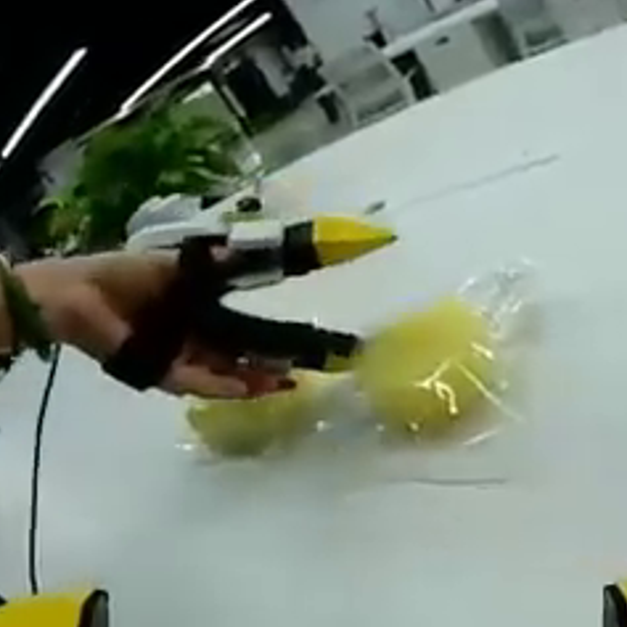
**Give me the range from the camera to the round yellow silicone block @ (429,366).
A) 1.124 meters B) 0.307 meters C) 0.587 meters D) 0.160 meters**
B

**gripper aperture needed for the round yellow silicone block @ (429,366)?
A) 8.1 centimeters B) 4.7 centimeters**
A

